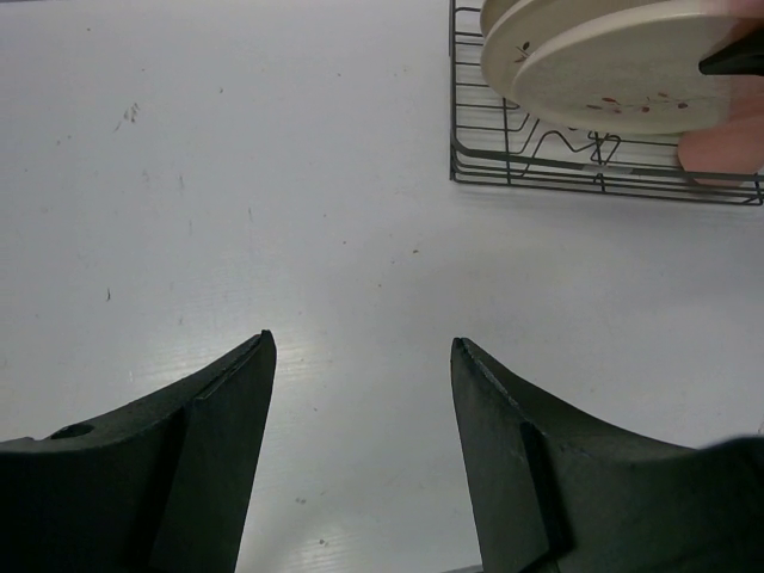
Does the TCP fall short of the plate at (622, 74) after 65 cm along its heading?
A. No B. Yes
A
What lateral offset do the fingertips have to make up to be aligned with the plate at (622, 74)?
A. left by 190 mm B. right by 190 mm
B
